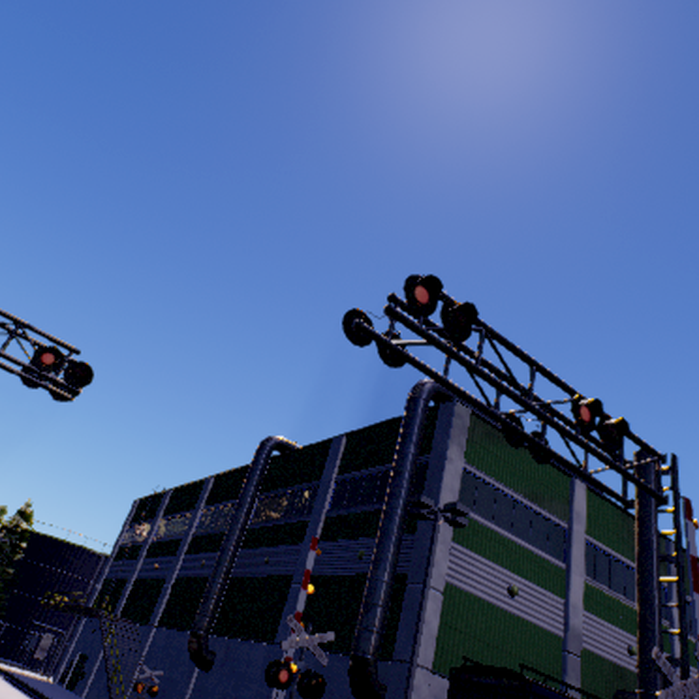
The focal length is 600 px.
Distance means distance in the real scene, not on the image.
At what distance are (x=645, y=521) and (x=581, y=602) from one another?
635 inches

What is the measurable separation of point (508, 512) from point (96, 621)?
1474 inches

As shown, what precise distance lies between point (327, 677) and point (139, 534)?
105ft

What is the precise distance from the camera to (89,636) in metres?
47.5

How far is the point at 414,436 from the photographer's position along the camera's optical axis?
24.7m

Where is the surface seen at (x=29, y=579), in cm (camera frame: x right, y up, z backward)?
(-3471, -2511, -6577)

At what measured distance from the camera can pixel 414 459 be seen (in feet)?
79.5

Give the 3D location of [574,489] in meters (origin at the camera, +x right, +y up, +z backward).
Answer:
(10.46, -6.60, -28.46)

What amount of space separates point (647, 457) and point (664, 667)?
4210 millimetres

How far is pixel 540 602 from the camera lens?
82.4ft

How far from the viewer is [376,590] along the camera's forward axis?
70.7ft

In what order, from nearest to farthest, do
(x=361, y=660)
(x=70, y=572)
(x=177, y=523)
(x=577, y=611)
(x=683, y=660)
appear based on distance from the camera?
(x=683, y=660)
(x=361, y=660)
(x=577, y=611)
(x=177, y=523)
(x=70, y=572)

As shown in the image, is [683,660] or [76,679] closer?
[683,660]

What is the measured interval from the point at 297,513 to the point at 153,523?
2181cm

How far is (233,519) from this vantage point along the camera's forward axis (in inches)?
1325

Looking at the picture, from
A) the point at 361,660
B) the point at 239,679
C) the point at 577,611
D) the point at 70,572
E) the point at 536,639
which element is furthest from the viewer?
the point at 70,572

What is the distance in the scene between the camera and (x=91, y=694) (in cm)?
4117

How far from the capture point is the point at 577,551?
89.3 ft

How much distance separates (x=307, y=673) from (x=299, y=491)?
1383cm

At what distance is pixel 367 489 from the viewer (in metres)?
27.8

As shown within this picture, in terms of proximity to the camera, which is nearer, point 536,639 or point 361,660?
point 361,660

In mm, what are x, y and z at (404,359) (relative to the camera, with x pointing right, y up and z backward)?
(957, -209, -10421)

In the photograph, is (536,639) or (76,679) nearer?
(536,639)
